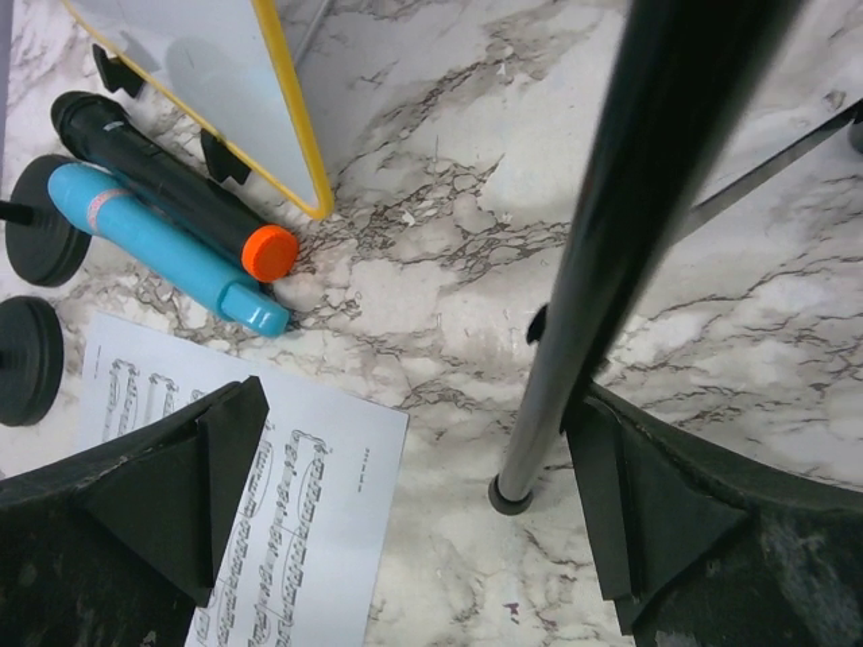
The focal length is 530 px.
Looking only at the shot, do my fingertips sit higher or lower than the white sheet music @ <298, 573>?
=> higher
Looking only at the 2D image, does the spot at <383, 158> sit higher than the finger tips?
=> yes
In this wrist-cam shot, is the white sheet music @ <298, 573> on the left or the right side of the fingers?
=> left
